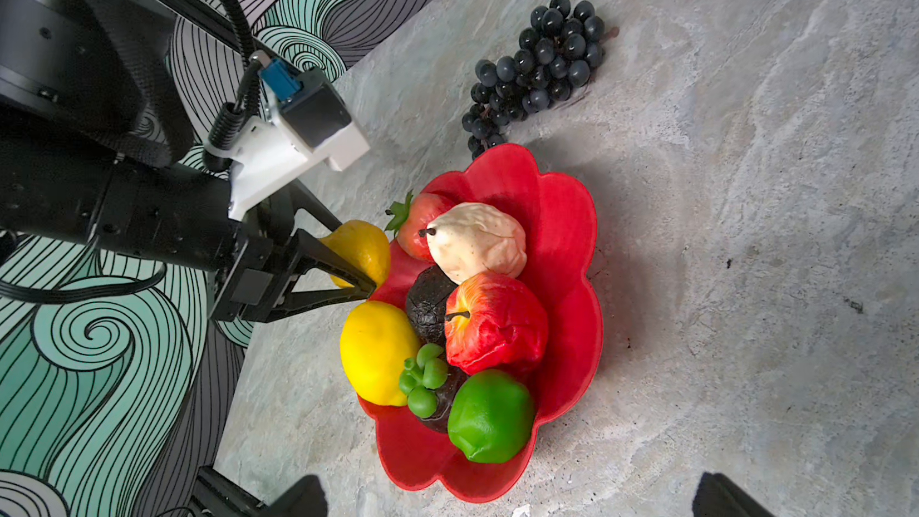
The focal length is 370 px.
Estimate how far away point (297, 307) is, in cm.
26.6
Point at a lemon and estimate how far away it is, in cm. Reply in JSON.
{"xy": [380, 340], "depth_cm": 30.1}
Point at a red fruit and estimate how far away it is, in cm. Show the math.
Position in the image: (413, 212)
Edge pixels: (404, 249), (426, 193)
Size in pixels = √((426 − 404)² + (249 − 193)²) = 60 px
Real size ≈ 5.0 cm
Depth = focal length × real size / size in pixels = 370 × 5.0 / 60 = 30.8 cm
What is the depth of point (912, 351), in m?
0.170
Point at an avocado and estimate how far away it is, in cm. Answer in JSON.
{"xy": [432, 289], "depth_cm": 30.7}
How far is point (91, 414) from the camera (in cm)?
55.8
